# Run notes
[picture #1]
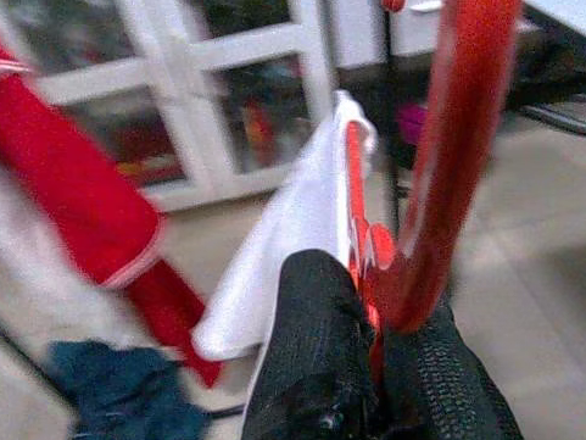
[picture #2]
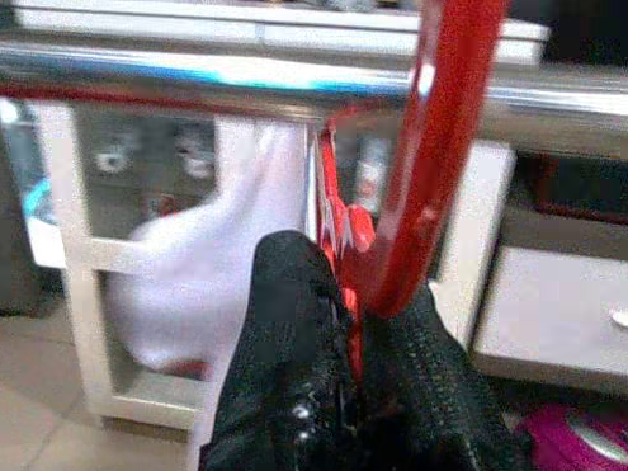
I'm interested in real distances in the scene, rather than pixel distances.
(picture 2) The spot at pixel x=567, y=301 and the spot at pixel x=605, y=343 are 93 millimeters apart.
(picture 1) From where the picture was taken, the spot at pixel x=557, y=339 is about 920 millimeters away.
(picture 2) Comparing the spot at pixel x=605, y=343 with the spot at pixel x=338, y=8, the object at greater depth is the spot at pixel x=605, y=343.
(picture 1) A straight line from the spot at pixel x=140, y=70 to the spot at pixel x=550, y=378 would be 1049 millimeters long.
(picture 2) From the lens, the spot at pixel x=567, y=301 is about 774 millimeters away.
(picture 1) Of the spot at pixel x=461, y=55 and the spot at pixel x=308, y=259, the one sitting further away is the spot at pixel x=308, y=259.
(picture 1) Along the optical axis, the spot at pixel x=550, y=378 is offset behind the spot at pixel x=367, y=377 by 809 millimeters.
